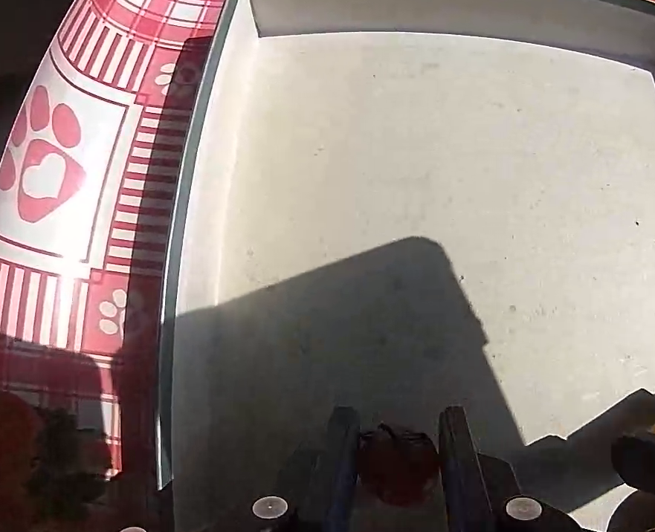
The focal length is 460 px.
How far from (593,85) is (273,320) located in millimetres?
156

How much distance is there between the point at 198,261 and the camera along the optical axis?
138 millimetres

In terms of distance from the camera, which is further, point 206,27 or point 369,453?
point 206,27

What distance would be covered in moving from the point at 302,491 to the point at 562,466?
9.3cm

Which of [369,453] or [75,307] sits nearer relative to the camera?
[369,453]

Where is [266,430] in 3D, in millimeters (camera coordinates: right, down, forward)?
(-21, 52, 140)

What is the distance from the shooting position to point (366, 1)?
0.159 metres

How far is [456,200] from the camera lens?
0.492 feet

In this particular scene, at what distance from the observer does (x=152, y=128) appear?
6.58 inches

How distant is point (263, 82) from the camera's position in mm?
172

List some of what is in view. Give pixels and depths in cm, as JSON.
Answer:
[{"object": "red tomato", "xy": [398, 465], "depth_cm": 10.7}]

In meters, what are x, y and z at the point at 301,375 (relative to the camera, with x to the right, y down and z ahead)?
(-0.009, 0.034, 0.143)

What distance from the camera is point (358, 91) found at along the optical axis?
165 mm

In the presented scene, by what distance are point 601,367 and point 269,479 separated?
0.380ft

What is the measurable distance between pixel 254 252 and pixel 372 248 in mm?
40

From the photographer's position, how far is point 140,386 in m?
0.148

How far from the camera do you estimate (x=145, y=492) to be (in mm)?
140

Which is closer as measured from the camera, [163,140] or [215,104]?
[215,104]
